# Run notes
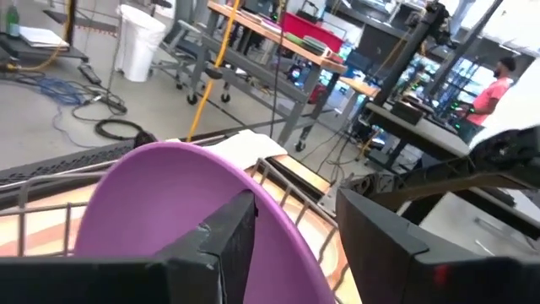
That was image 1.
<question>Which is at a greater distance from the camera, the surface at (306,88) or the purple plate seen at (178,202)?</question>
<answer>the surface at (306,88)</answer>
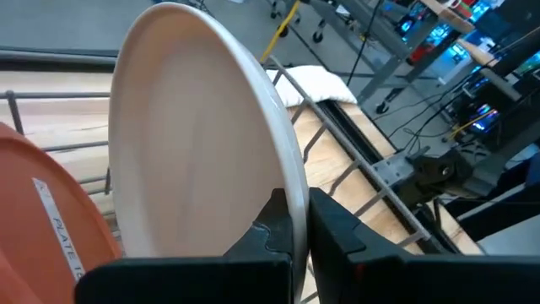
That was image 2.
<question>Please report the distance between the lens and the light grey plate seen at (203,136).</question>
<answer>approximately 0.15 m</answer>
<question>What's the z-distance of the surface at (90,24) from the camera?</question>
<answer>approximately 1.57 m</answer>
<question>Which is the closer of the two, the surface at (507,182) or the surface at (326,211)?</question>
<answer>the surface at (326,211)</answer>
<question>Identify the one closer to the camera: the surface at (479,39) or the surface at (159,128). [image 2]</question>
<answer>the surface at (159,128)</answer>
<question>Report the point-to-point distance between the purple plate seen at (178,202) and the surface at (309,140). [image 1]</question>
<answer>approximately 3.23 m</answer>
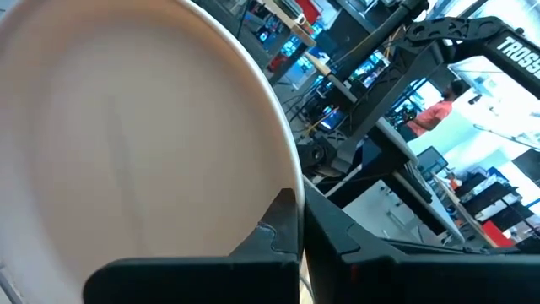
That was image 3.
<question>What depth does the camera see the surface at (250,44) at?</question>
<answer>approximately 2.14 m</answer>
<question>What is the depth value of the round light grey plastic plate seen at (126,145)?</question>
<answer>approximately 0.14 m</answer>
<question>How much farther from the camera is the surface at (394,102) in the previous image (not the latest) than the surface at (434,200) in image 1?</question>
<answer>1.96 m</answer>
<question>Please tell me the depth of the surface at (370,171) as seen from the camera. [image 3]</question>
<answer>approximately 1.05 m</answer>
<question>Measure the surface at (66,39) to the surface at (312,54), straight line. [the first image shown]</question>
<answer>approximately 2.28 m</answer>
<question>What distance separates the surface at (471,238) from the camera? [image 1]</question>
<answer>approximately 2.90 m</answer>
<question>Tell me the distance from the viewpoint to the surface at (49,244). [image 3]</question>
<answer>approximately 0.15 m</answer>
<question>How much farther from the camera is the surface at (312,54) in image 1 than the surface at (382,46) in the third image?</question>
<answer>1.11 m</answer>
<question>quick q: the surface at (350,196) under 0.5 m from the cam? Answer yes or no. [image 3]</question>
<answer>no</answer>
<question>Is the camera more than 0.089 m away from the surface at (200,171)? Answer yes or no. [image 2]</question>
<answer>yes</answer>
